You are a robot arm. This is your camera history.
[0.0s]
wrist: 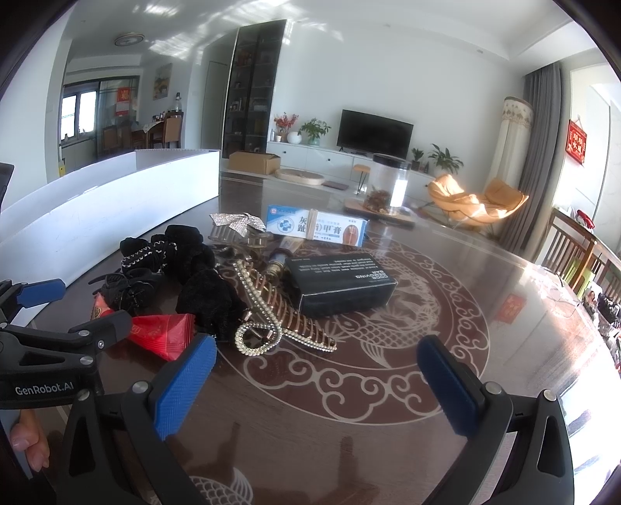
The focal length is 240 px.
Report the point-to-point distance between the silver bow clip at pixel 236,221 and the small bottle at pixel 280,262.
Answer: roughly 0.067 m
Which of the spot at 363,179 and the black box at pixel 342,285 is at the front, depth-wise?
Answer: the black box at pixel 342,285
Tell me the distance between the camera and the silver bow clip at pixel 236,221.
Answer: roughly 0.252 m
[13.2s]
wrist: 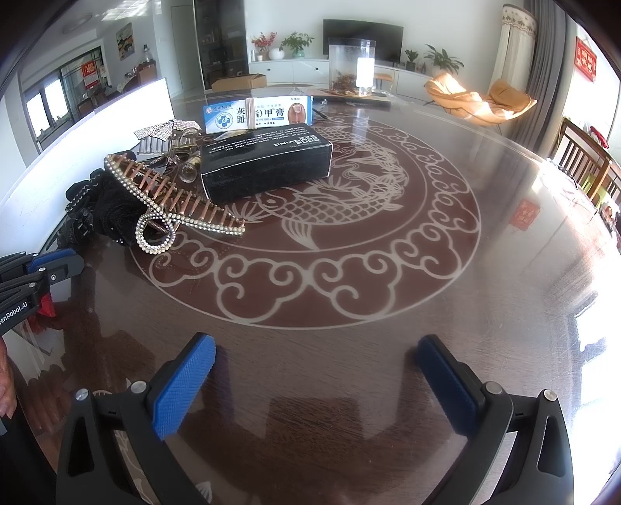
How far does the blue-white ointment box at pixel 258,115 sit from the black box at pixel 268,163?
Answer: roughly 0.146 m
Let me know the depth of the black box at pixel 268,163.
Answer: roughly 0.161 m
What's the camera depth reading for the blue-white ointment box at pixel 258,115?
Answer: roughly 0.248 m
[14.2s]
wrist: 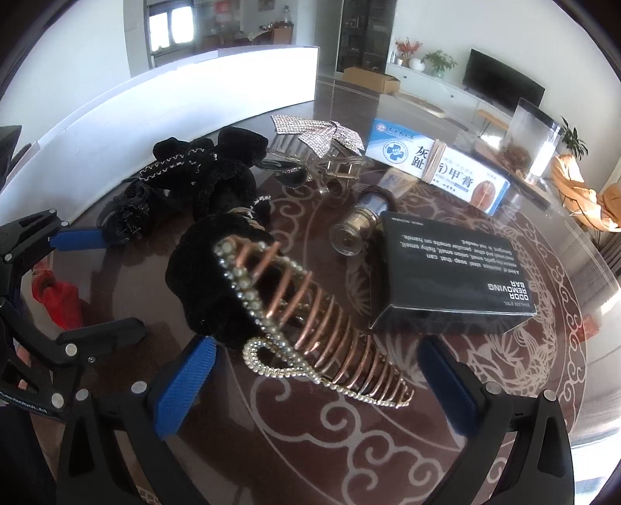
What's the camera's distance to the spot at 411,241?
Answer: roughly 0.112 m
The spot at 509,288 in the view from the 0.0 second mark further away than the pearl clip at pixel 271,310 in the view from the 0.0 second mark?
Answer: yes
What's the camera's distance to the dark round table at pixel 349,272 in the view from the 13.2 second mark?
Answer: roughly 0.139 m
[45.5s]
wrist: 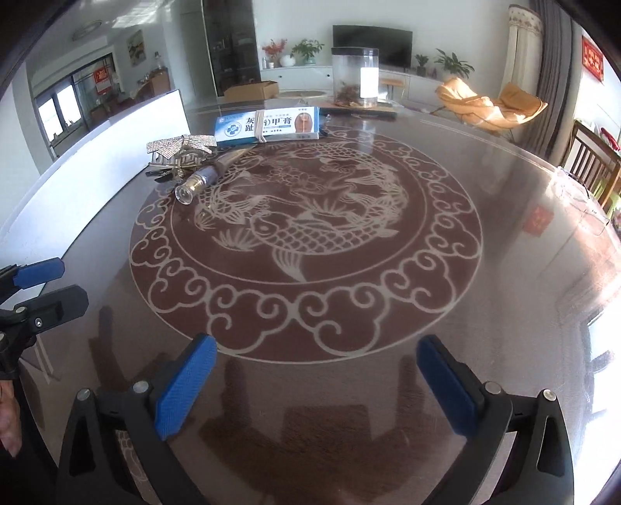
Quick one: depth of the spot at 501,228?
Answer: roughly 0.174 m
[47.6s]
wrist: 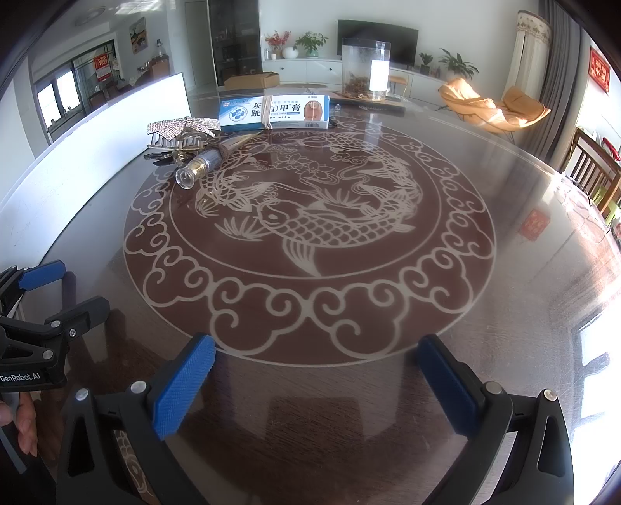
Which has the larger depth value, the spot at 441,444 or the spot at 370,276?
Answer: the spot at 370,276
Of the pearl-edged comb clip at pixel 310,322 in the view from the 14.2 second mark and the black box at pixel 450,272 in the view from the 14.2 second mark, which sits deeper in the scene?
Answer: the black box
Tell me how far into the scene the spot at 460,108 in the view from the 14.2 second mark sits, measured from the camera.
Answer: roughly 1.749 m
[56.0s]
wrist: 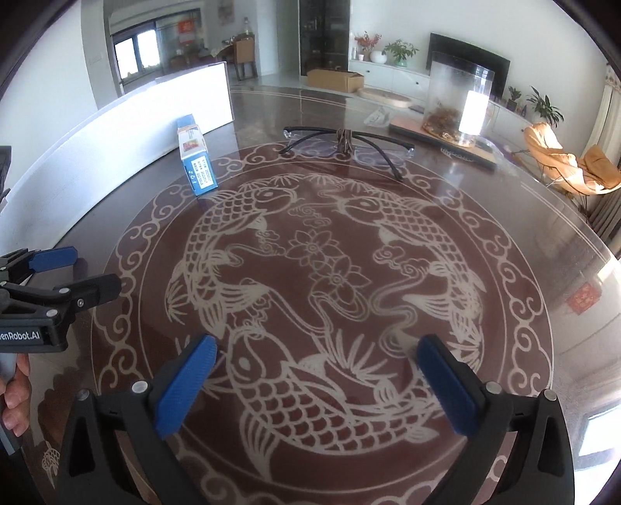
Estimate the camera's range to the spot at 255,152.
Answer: roughly 0.229 m
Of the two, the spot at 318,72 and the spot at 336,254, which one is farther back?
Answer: the spot at 318,72
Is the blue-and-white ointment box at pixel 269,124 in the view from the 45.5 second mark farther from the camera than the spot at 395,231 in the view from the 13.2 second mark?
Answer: yes
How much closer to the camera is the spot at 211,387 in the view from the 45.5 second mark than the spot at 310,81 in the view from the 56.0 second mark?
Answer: 2.096 m
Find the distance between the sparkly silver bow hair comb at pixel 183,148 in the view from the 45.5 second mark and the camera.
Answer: roughly 0.213 m
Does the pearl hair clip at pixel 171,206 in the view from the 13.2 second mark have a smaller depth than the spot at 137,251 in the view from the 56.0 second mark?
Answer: yes
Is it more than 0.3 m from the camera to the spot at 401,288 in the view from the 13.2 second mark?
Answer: no
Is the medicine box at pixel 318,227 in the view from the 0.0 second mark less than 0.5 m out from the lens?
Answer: yes
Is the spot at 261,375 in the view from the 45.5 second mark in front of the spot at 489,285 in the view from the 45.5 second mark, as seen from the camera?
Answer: yes
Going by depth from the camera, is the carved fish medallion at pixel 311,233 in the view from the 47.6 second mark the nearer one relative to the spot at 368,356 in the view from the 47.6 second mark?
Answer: no
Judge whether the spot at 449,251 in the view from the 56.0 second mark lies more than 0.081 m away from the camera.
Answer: yes
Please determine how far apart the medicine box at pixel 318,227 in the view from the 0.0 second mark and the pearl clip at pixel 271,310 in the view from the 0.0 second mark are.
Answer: roughly 0.203 m
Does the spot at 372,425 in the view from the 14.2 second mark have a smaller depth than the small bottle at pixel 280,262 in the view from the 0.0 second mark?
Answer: yes
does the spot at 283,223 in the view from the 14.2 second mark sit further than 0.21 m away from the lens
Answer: no
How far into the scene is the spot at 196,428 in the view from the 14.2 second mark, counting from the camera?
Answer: roughly 0.086 m
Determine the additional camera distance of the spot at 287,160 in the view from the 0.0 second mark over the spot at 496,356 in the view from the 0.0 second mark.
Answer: roughly 2.675 m
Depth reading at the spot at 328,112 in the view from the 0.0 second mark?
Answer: roughly 2.554 m
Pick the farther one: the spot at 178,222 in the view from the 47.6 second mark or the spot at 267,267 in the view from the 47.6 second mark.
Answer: the spot at 178,222 in the view from the 47.6 second mark
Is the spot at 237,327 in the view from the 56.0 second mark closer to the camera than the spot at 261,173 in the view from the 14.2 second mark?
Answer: yes
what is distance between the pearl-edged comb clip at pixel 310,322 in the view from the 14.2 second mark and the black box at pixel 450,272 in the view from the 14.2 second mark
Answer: roughly 0.079 m
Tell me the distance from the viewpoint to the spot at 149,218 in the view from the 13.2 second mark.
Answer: roughly 0.128 m
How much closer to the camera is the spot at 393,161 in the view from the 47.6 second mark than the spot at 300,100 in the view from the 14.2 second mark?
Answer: 0.093 m
